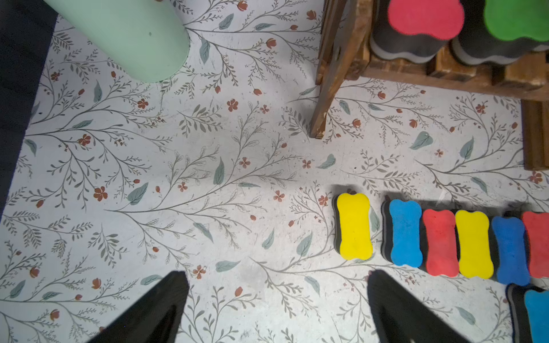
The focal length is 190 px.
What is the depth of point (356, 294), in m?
0.234
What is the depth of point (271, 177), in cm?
25.5
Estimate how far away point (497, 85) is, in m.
0.120
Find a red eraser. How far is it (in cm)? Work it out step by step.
Pixel: (435, 18)
Opposite edges: (388, 20), (464, 20)
Size in pixels = 464 - 388 = 76 px
Physical size: about 3.7 cm
Depth = focal length * physical size / size in pixels = 190 * 3.7 / 76 = 9.2 cm
